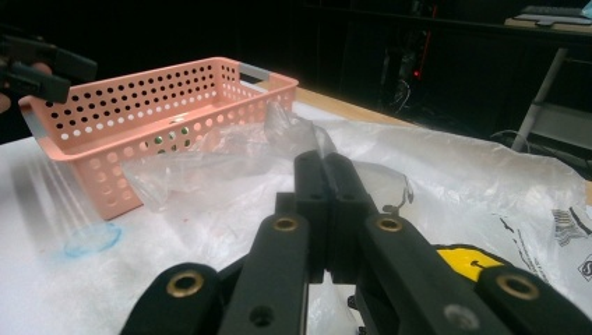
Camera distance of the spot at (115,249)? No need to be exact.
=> ~0.3m
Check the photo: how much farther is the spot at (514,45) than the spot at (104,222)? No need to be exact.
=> ~1.1m
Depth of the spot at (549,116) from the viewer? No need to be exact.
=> ~1.3m
